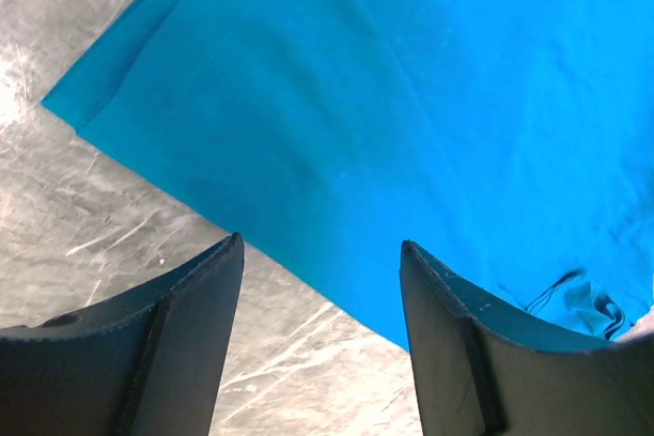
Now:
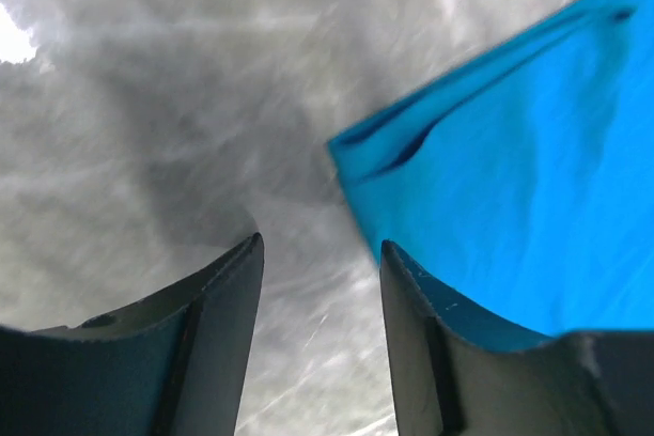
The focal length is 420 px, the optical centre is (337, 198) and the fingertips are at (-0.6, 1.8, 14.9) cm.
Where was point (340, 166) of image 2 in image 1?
[63, 116]
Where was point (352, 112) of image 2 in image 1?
[53, 63]
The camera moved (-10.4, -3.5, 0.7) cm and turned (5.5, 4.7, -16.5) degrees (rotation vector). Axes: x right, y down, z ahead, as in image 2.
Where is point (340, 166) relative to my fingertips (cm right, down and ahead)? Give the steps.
In image 1: (63, 116)
Lens distortion: small
Corrected for the turn = (63, 116) rotated by (-5.5, -4.7, 16.5) degrees = (50, 72)
Disparity in x = 50 - 340 = -290 px
Pixels from centre = 50 - 337 = -287 px
Depth = (focal length × move right - pixels from centre × move ahead) / disparity = (420 × (-10.4) - (-287) × 0.7) / (-290) = (-4368 - (-200.9)) / (-290) = -4167.1 / (-290) = 14.4 cm
Right of the camera = (x - centre x) × depth / focal length = (340 - 337) × 14.4 / 420 = 0.1 cm
Down from the camera = (y - centre y) × depth / focal length = (166 - 198) × 14.4 / 420 = -1.1 cm
Offset = (right, down, depth) - fingertips = (0.1, -1.1, 14.4) - (-0.6, 1.8, 14.9) = (0.7, -2.9, -0.5) cm
Between the fingers? no
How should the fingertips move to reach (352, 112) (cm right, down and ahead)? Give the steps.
In image 1: (53, 63)
Lens distortion: small
Corrected for the turn = (53, 63) rotated by (-5.5, -4.7, 16.5) degrees = (58, 19)
Disparity in x = 58 - 352 = -294 px
Pixels from centre = 58 - 337 = -279 px
Depth = (focal length × move right - pixels from centre × move ahead) / disparity = (420 × (-10.4) - (-279) × 0.7) / (-294) = (-4368 - (-195.3)) / (-294) = -4172.7 / (-294) = 14.2 cm
Right of the camera = (x - centre x) × depth / focal length = (352 - 337) × 14.2 / 420 = 0.5 cm
Down from the camera = (y - centre y) × depth / focal length = (112 - 198) × 14.2 / 420 = -2.9 cm
Offset = (right, down, depth) - fingertips = (0.5, -2.9, 14.2) - (-0.6, 1.8, 14.9) = (1.1, -4.7, -0.7) cm
Between the fingers? no
